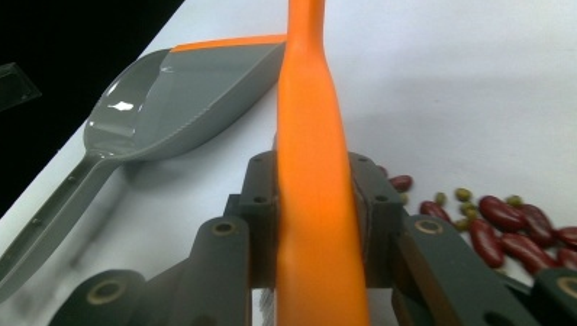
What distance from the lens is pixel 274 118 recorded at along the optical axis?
0.654ft

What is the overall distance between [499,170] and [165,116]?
237mm

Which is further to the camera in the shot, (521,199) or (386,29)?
(386,29)

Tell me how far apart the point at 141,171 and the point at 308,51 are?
0.191m

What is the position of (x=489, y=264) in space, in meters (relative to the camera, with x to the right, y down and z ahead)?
(0.067, 0.034, 0.106)

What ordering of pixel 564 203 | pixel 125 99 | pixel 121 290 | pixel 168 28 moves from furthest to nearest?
pixel 168 28, pixel 125 99, pixel 564 203, pixel 121 290

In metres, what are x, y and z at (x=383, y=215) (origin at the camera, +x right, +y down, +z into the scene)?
(0.023, 0.012, 0.076)

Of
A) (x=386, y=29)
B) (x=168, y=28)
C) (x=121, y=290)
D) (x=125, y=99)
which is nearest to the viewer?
(x=121, y=290)

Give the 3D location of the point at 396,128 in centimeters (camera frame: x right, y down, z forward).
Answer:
(5.2, -1.7, 15.2)

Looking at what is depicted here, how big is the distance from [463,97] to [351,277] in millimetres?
111

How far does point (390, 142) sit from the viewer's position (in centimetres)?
15.0

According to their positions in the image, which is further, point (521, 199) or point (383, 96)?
point (383, 96)

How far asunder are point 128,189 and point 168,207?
57 mm

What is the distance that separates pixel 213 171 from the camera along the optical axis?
0.200 meters

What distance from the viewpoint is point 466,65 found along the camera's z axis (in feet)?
0.499

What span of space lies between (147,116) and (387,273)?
257 mm

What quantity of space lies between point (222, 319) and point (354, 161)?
2.53 inches

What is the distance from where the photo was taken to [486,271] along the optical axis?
0.057 m

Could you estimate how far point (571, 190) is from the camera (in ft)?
0.349

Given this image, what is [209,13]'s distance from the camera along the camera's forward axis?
1.156ft

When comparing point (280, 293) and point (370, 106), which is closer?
point (280, 293)

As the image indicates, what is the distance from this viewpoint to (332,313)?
6.8 cm

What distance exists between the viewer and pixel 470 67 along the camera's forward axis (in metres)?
0.151
